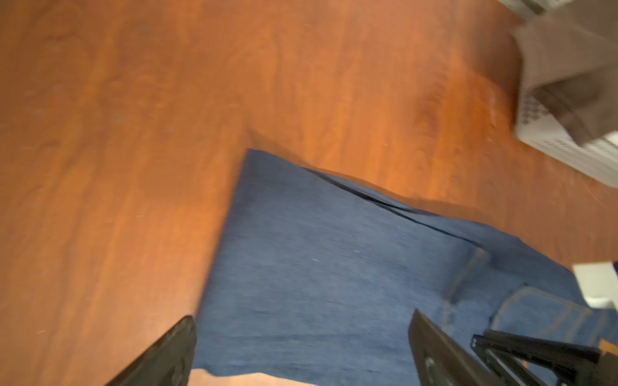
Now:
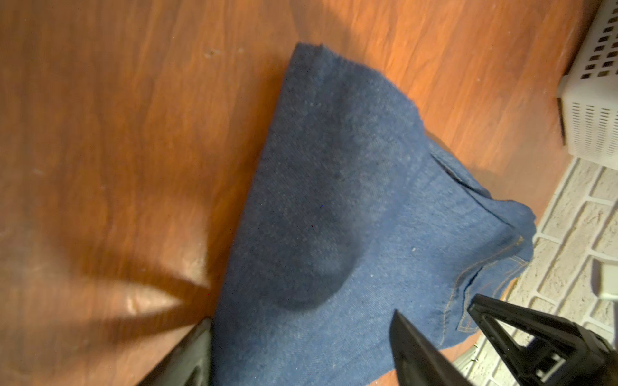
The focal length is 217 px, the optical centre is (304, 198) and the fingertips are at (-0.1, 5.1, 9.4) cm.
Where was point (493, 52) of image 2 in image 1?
[392, 127]
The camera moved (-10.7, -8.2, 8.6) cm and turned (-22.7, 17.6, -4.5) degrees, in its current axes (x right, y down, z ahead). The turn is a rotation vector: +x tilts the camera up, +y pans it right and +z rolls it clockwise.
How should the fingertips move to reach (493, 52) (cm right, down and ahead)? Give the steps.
Same point in image 1: (392, 127)
Lens distortion: small
Without the rotation = (392, 127) rotated by (22.7, -17.6, 4.5) degrees = (341, 29)
Shift in x = 341 - 493 = -152 px
Pixels from centre = 341 - 304 = 37 px
Depth = (focal length * move right - pixels from centre * move ahead) / shift = (217 * (-10.7) - 37 * 8.6) / (-152) = (-2321.9 - 318.2) / (-152) = -2640.1 / (-152) = 17.4 cm
Right of the camera ~ 15.3 cm
Down from the camera ~ -11.0 cm
From the fingertips = (right, down, depth) - fingertips = (15.3, -11.0, 17.4) - (-0.1, 5.1, 9.4) = (15.4, -16.1, 8.0) cm
If I closed now, would that point be between the fingertips? no
